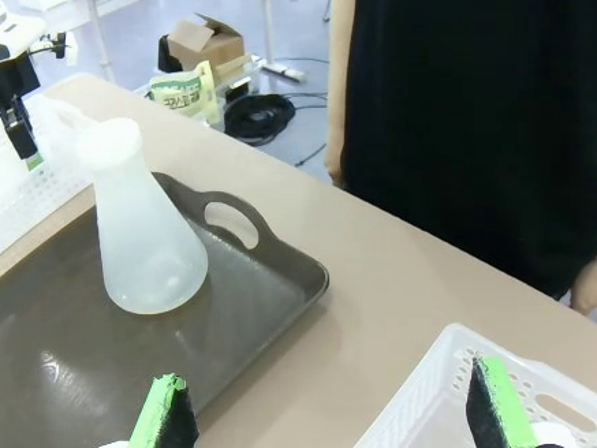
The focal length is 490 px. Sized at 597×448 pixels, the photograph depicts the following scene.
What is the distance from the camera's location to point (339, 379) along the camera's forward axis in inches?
15.56

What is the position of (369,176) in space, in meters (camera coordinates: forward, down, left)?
(0.599, -0.058, -0.086)

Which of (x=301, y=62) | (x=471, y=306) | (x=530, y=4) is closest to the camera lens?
(x=530, y=4)

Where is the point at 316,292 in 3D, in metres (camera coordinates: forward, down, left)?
(0.444, 0.062, -0.016)

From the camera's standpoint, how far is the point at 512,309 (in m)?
0.429

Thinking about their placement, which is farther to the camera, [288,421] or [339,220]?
[339,220]

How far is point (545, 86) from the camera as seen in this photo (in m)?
0.395

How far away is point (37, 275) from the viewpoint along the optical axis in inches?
19.28

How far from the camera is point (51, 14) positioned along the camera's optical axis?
167.24 inches

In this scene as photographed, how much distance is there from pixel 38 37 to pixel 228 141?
0.933ft

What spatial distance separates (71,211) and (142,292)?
0.219m

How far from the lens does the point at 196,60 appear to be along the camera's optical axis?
2.142 meters

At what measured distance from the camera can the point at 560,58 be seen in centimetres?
37.2

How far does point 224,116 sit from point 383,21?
1.828 m

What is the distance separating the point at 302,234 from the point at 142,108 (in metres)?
0.394

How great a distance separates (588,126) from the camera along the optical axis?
0.396 metres

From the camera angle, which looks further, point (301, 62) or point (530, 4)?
point (301, 62)

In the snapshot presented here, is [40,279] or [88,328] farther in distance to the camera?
[40,279]

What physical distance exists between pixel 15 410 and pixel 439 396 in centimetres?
37.8

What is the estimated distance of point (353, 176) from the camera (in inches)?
24.95

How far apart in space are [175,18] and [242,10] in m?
0.530

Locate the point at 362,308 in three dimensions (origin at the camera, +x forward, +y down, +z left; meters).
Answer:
(0.445, 0.076, -0.058)

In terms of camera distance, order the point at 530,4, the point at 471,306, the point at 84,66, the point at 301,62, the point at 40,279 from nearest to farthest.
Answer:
the point at 530,4 → the point at 471,306 → the point at 40,279 → the point at 301,62 → the point at 84,66
